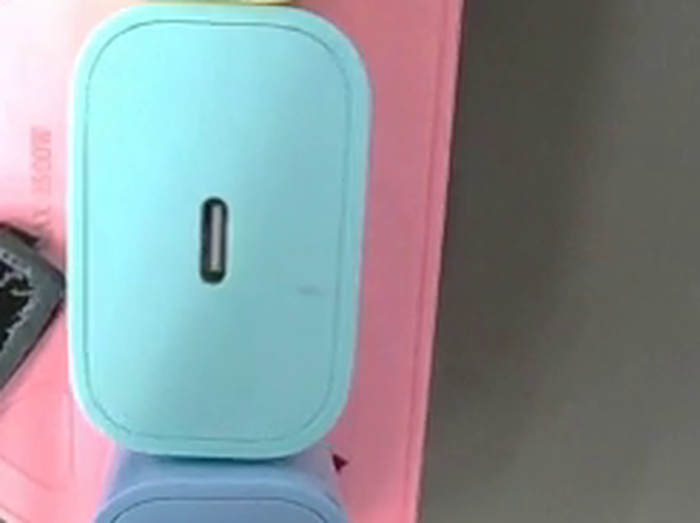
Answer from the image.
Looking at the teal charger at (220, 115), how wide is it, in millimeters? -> 26mm
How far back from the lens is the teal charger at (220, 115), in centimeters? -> 9.6cm
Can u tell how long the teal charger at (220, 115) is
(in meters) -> 0.040m
